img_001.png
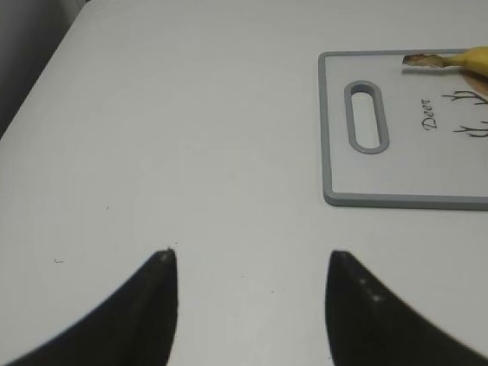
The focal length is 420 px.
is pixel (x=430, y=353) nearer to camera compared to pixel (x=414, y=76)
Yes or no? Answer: Yes.
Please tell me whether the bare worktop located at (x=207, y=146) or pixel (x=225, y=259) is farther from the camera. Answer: The bare worktop located at (x=207, y=146).
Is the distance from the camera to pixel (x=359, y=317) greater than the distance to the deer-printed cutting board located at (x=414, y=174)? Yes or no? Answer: No.
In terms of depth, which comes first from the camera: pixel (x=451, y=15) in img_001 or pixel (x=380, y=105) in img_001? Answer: Pixel (x=380, y=105) in img_001.
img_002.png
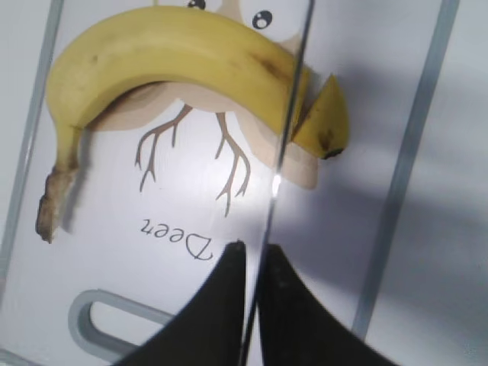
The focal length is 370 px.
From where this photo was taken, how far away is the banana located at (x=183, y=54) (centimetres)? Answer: 18.5 cm.
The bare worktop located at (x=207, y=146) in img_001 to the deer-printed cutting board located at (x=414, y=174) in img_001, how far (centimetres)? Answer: 21.1 cm.
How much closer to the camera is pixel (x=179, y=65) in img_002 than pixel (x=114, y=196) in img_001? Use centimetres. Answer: 24.1 cm.
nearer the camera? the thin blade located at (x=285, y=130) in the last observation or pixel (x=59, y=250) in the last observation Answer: The thin blade located at (x=285, y=130) in the last observation.
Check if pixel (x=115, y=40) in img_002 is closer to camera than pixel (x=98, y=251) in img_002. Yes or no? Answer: Yes.
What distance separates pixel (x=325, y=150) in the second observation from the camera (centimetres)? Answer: 18.4 cm.
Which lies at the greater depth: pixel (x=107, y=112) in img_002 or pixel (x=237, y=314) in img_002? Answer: Pixel (x=107, y=112) in img_002.
